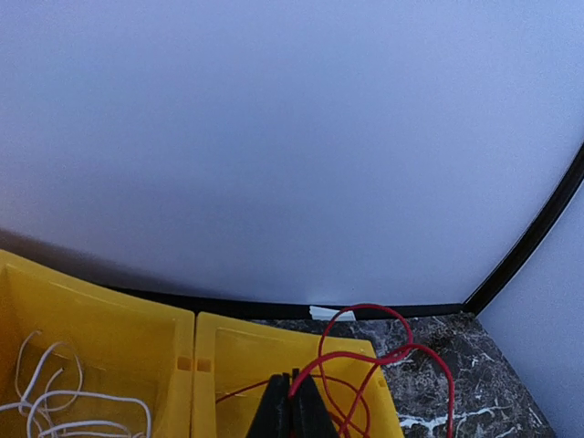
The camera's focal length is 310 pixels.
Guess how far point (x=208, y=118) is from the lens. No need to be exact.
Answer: I'd say 20 centimeters.
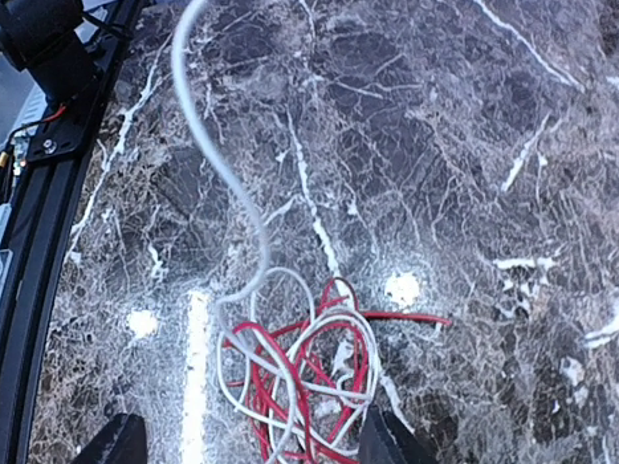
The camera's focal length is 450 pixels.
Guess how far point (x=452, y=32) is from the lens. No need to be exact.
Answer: I'd say 37 centimeters.
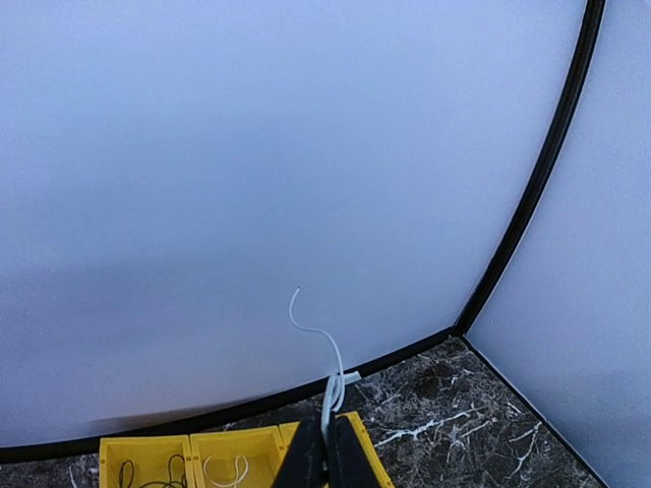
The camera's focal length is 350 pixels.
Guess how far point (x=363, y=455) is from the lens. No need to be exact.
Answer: I'd say 7 centimeters.
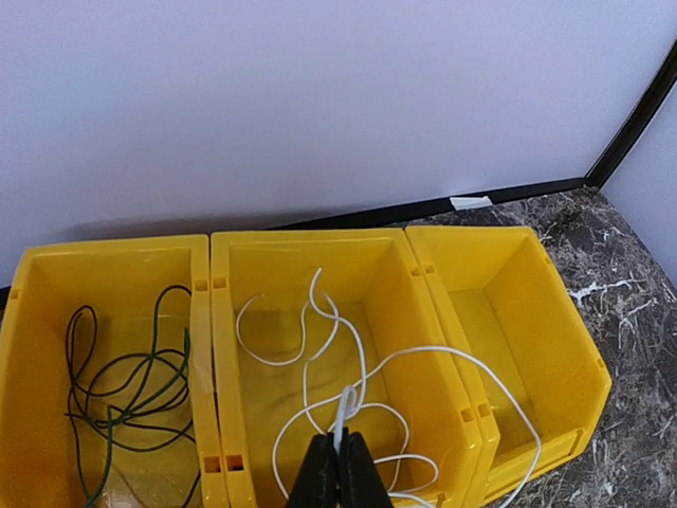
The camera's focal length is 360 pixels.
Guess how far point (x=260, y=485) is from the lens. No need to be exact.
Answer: I'd say 19 centimeters.
